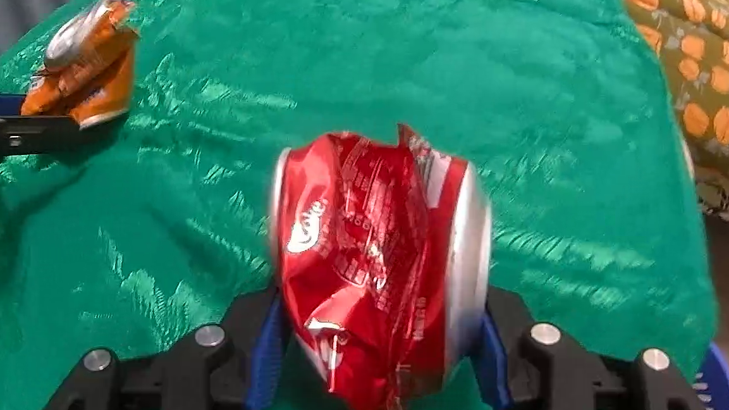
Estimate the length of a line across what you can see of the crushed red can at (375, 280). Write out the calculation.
Real span: about 4.9 cm
Edge pixels: (282, 291), (488, 268)
Span in pixels = sqrt((488 - 282)^2 + (291 - 268)^2) = 207 px
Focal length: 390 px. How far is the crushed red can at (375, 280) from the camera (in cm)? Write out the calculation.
Depth = focal length * real span / span in pixels = 390 * 4.9 / 207 = 9.2 cm
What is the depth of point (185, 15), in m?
0.287
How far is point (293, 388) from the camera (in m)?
0.107
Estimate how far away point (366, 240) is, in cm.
9.5
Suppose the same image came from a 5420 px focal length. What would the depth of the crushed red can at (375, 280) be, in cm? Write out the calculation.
Depth = focal length * real span / span in pixels = 5420 * 4.9 / 207 = 128.3 cm
